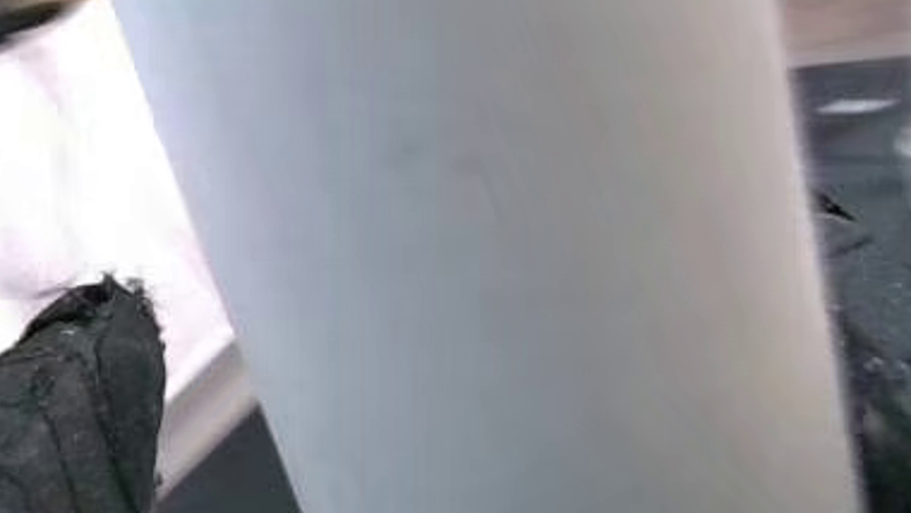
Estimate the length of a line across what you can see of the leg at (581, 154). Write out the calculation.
Real size ~ 3.9 cm
Edges: (194, 228), (794, 114)
Size in the image = sqrt((794 - 194)**2 + (228 - 114)**2) = 611 px
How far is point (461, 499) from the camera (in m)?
0.062
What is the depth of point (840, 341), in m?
0.070
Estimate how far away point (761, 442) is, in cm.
6.0
